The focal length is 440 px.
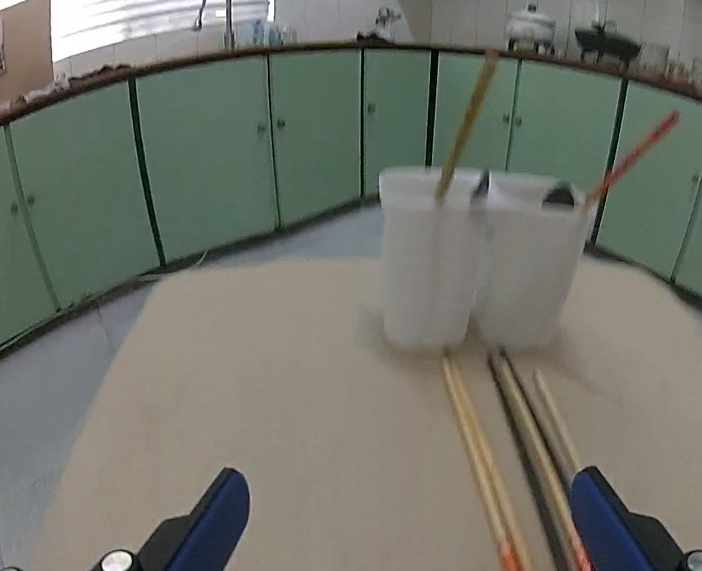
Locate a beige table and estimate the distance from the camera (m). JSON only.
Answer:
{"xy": [301, 462], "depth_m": 0.242}

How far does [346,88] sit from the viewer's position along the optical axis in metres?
1.715

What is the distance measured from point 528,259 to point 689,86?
149.0cm

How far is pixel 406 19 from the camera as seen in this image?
2.357 metres

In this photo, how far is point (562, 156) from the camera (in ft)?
5.197

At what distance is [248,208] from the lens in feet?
5.408

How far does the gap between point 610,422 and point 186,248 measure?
5.092 ft

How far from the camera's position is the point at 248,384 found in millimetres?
303

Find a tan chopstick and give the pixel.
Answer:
(465, 126)

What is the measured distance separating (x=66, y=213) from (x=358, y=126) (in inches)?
47.89

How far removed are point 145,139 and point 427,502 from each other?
4.788 ft

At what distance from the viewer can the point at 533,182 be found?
0.323 meters

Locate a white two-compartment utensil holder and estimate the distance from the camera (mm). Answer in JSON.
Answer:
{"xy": [472, 262], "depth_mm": 291}

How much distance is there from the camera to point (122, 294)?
1475 millimetres

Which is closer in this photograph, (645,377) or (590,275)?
(645,377)

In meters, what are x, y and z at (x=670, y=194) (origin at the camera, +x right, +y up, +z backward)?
(1.115, 0.382, -1.252)

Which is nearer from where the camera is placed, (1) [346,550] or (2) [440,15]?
(1) [346,550]

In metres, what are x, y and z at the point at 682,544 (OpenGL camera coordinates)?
(0.184, -0.139, -0.161)

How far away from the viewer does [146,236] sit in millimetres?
1450

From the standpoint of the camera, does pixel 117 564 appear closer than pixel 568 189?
Yes
